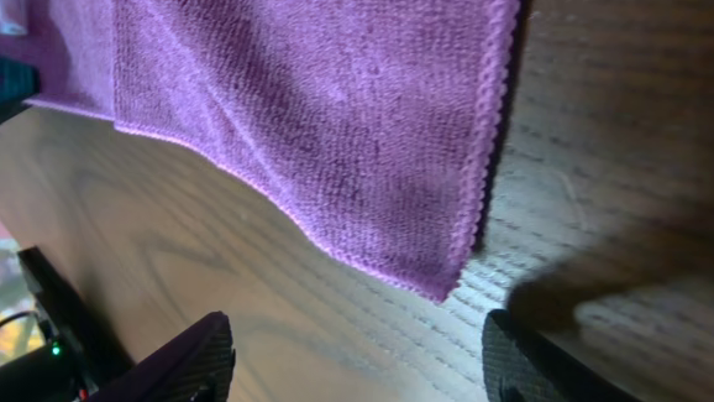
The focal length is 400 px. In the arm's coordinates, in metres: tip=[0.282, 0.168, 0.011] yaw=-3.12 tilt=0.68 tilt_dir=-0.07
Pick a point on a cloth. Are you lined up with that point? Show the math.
Cloth: at (321, 78)
Going straight down, the gripper lands at: (410, 291)
Error right in the image ~ -0.027 m
Error up in the image ~ 0.057 m
Image right, in the arm's axes = (cos(yaw), sin(yaw)) = (cos(-3.12), sin(-3.12)) = (-1.000, -0.022)
Image up, in the arm's axes = (-sin(yaw), cos(yaw)) = (0.022, -1.000)
Move = error right * image right + error up * image up = -0.027 * (-1.000, -0.022) + 0.057 * (0.022, -1.000) = (0.028, -0.056) m
Goal = tip + move = (0.282, 0.168) + (0.028, -0.056) = (0.310, 0.112) m
Length of the move = sqrt(0.028**2 + (-0.056)**2) = 0.063 m
Lined up (within 0.02 m)? 0.063 >= 0.02, so no
